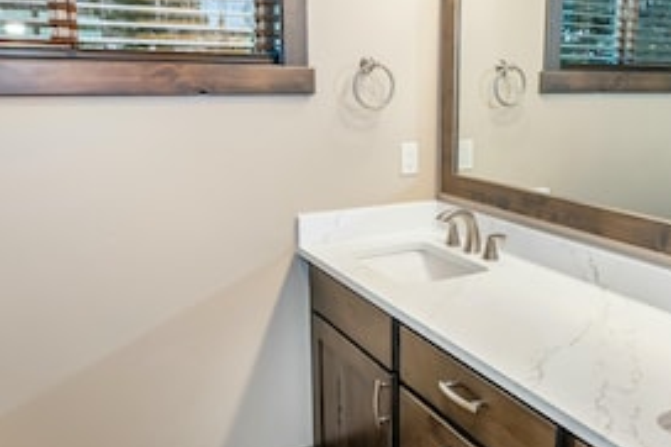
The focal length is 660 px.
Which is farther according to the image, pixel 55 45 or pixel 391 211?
pixel 391 211

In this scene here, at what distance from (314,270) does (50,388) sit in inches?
32.6

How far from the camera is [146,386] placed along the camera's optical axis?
7.12ft

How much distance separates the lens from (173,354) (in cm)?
219

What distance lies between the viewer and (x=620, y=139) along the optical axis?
1.75 metres

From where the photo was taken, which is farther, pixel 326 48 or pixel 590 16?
pixel 326 48

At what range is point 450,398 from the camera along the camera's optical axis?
1.49 m

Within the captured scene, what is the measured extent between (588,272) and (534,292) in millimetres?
185

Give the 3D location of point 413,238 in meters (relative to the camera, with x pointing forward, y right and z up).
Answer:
(2.36, 0.30, -0.05)

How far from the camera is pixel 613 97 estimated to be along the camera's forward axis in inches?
70.4

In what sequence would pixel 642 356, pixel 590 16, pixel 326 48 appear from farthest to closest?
pixel 326 48
pixel 590 16
pixel 642 356

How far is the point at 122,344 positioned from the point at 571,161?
57.8 inches

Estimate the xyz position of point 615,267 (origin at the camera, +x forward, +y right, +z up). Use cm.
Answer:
(171, 77, -12)

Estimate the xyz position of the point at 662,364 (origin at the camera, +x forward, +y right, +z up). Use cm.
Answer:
(129, 68, -29)

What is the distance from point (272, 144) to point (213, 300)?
532 millimetres

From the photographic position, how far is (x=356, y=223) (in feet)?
7.62

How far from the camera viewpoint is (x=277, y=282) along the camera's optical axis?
2.27m

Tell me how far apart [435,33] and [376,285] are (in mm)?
1008

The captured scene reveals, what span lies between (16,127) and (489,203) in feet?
4.66

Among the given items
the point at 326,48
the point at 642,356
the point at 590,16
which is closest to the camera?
the point at 642,356

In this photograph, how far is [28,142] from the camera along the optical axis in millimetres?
1894

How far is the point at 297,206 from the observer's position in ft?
7.35

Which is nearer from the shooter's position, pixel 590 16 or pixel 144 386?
pixel 590 16
